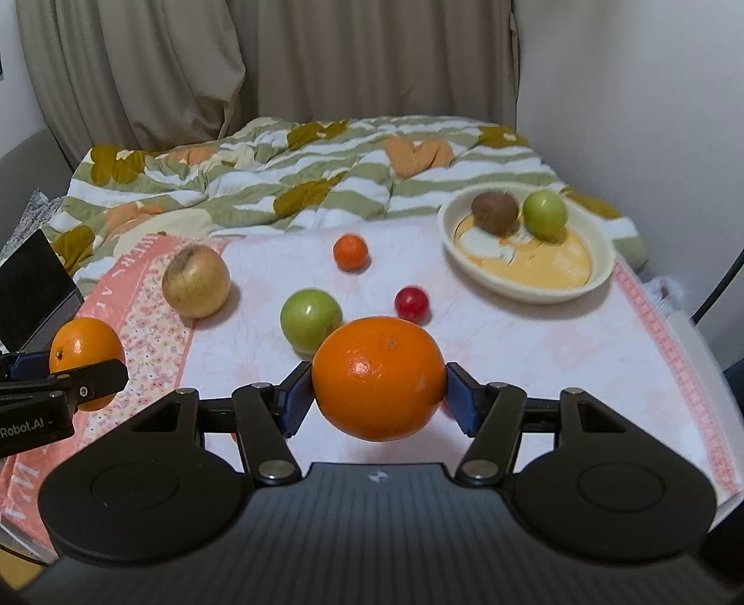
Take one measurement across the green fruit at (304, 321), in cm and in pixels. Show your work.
Actual size ~ 4.8 cm
Edges: (287, 340), (329, 295)
Size in the image = sqrt((329 - 287)**2 + (340 - 295)**2) = 62 px
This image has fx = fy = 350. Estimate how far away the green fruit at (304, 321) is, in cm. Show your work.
Depth = focal length * actual size / size in the image = 350 * 4.8 / 62 = 27.1 cm
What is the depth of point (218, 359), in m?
0.285
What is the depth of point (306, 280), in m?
0.352
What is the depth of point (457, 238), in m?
0.377
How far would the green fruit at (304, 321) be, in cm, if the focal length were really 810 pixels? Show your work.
Depth = focal length * actual size / size in the image = 810 * 4.8 / 62 = 62.7 cm
